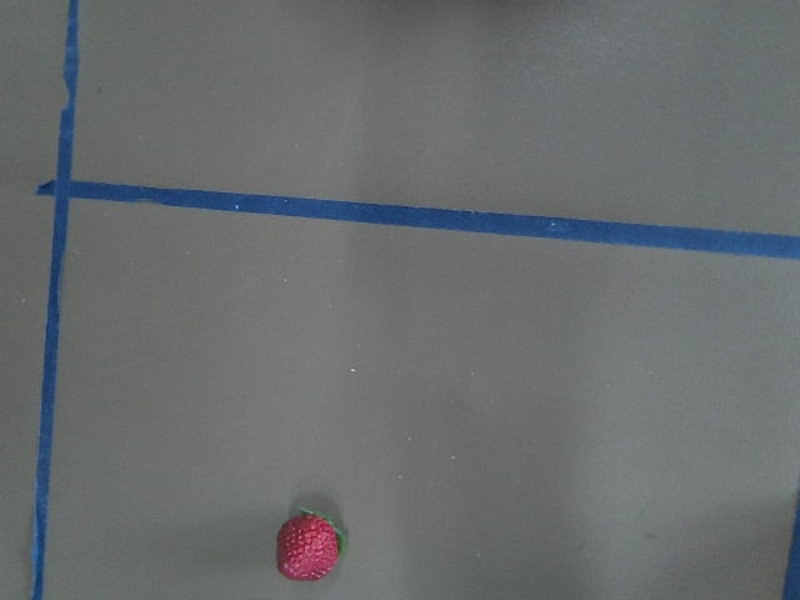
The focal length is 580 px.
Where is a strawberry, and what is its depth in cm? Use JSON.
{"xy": [313, 543], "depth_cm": 28.0}
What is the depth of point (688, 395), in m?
0.260
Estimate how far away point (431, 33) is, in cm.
28.0
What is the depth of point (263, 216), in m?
0.305
